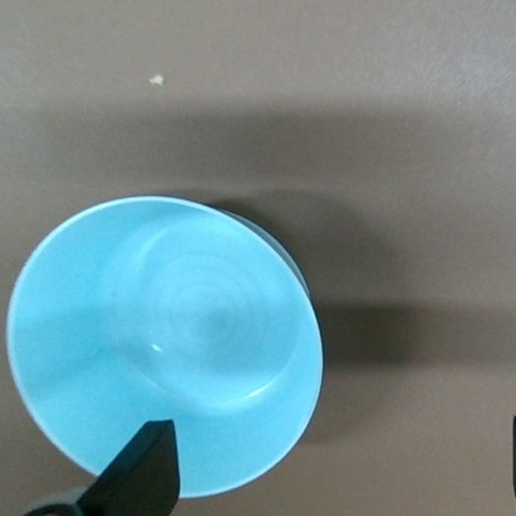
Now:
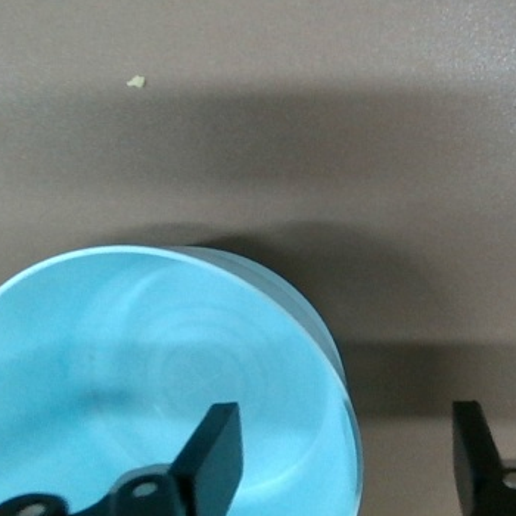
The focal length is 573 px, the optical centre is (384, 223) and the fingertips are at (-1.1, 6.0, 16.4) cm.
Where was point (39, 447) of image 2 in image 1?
[85, 377]
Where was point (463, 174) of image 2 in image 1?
[442, 173]
